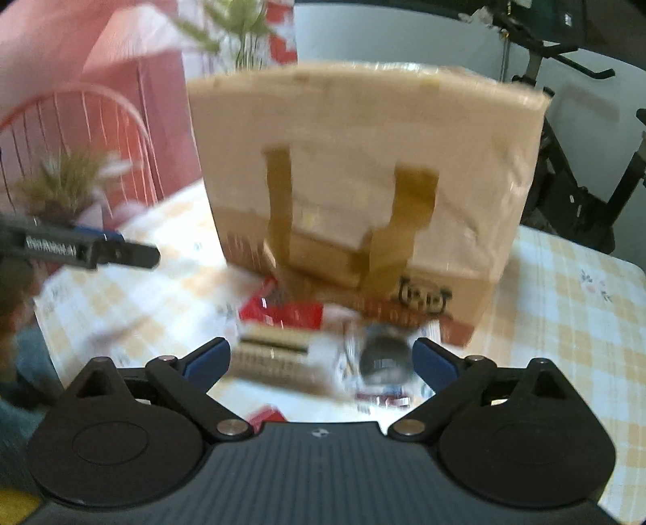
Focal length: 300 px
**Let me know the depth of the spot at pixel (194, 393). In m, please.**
0.068 m, roughly.

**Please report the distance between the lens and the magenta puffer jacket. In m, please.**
I can't see the magenta puffer jacket here.

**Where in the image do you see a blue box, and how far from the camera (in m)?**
I don't see the blue box anywhere in the frame.

